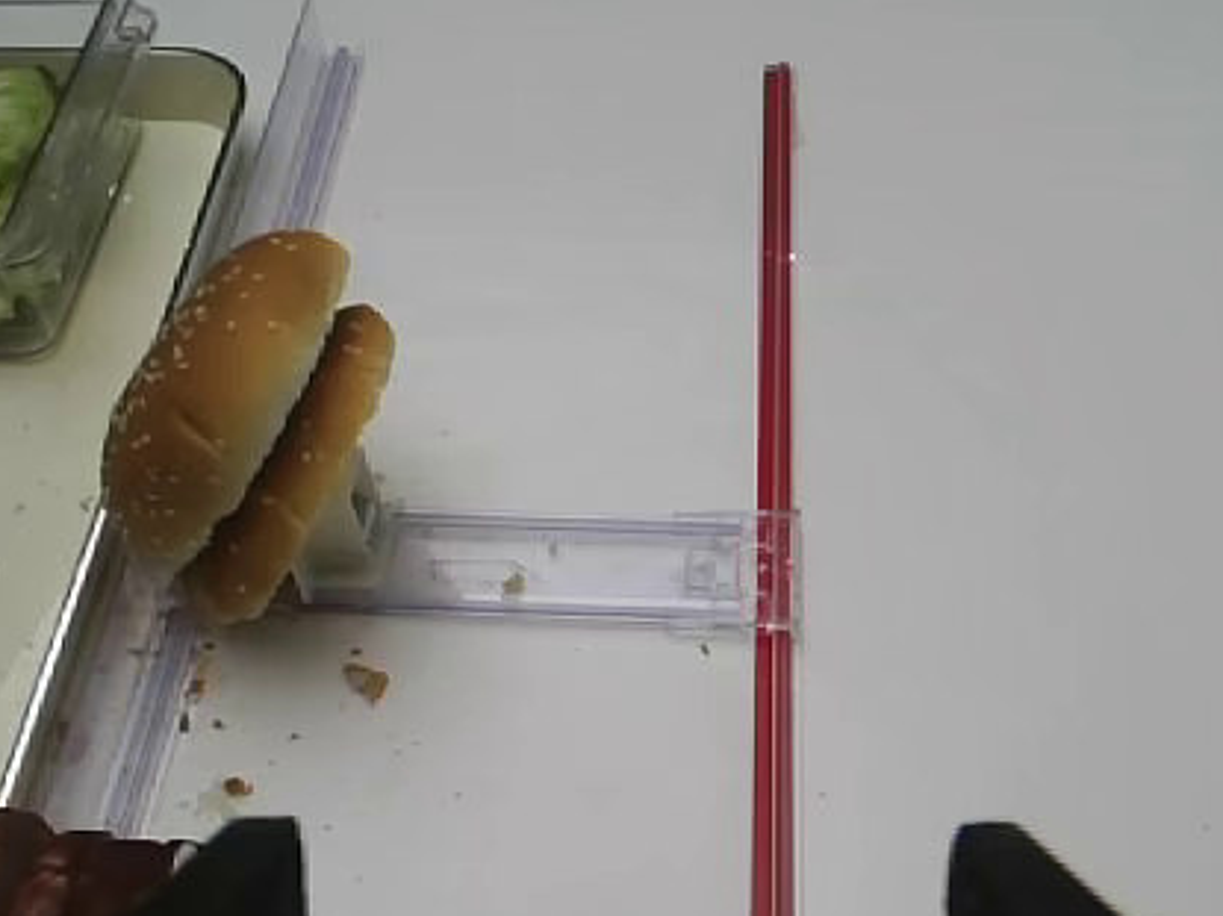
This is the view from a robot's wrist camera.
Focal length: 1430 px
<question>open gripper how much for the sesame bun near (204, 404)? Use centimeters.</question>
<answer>3.7</answer>
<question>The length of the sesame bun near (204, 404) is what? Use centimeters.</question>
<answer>8.5</answer>
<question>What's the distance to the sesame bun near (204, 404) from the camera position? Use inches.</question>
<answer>12.6</answer>
